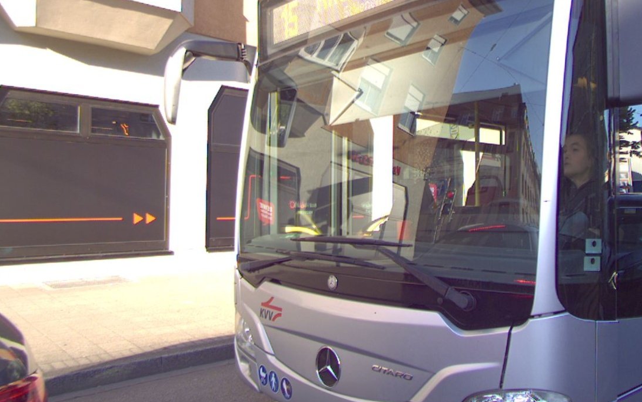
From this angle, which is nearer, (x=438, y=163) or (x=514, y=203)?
(x=514, y=203)

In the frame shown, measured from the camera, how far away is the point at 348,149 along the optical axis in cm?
483

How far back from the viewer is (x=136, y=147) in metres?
9.70

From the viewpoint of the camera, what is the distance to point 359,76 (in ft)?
11.2

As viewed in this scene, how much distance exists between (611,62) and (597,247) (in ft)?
3.86

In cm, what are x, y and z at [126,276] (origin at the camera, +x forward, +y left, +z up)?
(920, 306, -115)

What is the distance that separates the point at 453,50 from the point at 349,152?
1916 millimetres

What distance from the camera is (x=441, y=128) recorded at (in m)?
3.74

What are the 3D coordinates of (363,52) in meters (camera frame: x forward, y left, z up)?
(3.34, -0.24, 0.82)

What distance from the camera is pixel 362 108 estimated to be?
11.0 feet

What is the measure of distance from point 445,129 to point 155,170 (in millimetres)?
7107

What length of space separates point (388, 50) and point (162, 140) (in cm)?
759

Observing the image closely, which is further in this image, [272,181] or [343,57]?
[272,181]

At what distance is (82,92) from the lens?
9045 millimetres

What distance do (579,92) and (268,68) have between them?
7.80 ft

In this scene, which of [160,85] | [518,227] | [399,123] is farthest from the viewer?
[160,85]

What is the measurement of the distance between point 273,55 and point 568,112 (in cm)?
217

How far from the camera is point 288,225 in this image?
4319 mm

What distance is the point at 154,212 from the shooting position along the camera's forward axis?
9948mm

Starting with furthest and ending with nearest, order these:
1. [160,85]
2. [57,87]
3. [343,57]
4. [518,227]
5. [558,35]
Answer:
[160,85]
[57,87]
[343,57]
[518,227]
[558,35]

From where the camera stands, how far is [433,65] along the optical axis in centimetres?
300

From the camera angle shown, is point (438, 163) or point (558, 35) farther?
point (438, 163)

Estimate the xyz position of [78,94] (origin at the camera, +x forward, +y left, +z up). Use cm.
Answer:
(905, 376, 160)
